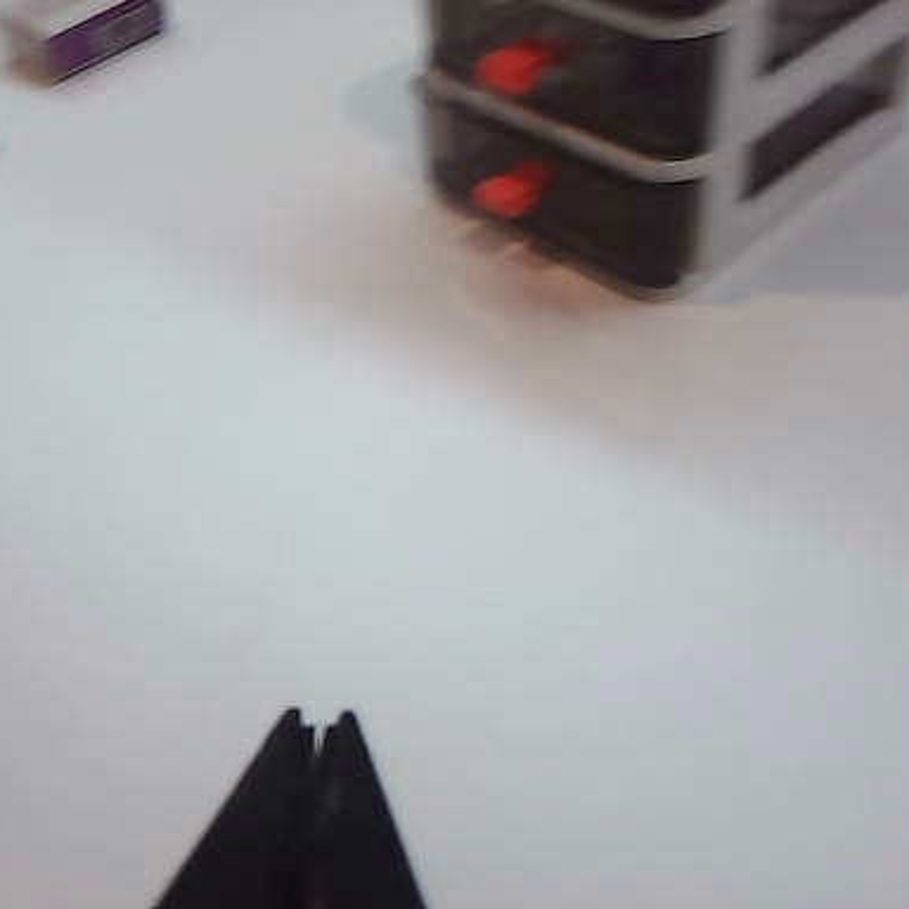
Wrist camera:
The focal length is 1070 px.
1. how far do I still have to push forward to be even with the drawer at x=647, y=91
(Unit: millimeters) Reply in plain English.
Along where the gripper points, the separation between its tips and the drawer at x=647, y=91 is 268 mm.
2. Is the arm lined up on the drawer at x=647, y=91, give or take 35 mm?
No.
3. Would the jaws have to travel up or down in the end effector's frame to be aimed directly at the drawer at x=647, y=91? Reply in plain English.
To aim directly at the drawer at x=647, y=91, the end effector must shift, in its own frame, down.
